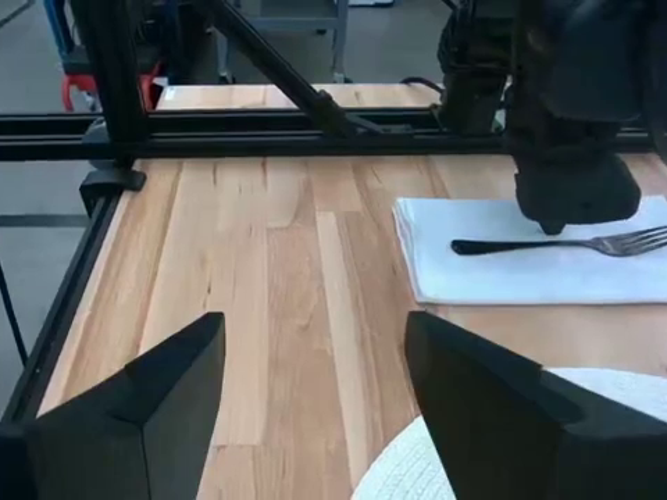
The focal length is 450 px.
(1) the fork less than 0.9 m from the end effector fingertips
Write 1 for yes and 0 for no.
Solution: 1
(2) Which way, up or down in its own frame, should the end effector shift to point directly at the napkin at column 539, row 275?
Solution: down
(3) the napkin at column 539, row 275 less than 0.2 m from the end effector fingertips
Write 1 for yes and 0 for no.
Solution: 0
